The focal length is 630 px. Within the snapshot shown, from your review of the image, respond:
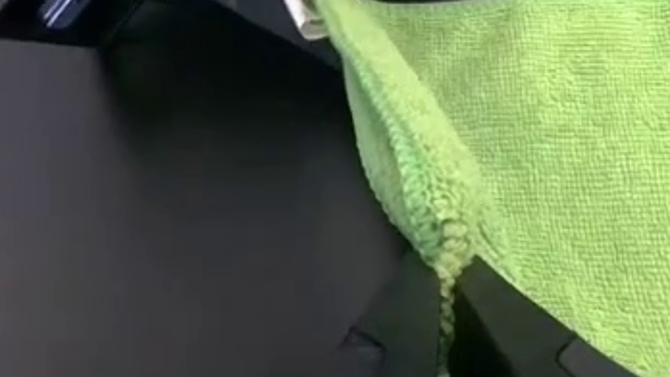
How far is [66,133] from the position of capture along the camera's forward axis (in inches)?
8.78

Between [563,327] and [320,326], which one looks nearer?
[563,327]

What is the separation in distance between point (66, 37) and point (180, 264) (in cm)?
9.0

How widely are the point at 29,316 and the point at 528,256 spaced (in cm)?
15.3

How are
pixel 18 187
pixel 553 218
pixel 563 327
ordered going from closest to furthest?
pixel 563 327 → pixel 553 218 → pixel 18 187

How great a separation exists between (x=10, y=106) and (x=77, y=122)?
28 millimetres

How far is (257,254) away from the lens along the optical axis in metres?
0.20

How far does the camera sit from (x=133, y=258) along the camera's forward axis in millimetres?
202

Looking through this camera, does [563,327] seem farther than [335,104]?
No

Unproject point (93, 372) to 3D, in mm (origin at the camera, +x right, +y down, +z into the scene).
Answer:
(-71, 54, 192)

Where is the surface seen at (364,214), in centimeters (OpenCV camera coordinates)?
(1.0, 0.8, 19.3)

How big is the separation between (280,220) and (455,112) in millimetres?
64

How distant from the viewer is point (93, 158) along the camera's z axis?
0.715 ft

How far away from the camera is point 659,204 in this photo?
170 mm

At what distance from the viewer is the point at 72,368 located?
0.19 m

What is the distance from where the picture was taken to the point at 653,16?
0.19m

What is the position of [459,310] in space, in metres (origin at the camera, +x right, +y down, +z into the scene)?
(0.018, 0.017, 0.087)

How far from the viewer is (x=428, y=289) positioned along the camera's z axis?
0.09 meters

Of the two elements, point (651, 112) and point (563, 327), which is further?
point (651, 112)

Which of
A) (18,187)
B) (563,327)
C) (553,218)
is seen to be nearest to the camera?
(563,327)

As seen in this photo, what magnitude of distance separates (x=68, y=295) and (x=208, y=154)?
0.06 metres

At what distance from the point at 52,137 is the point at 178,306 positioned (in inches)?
3.12

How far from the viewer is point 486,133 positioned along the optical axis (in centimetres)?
18.6
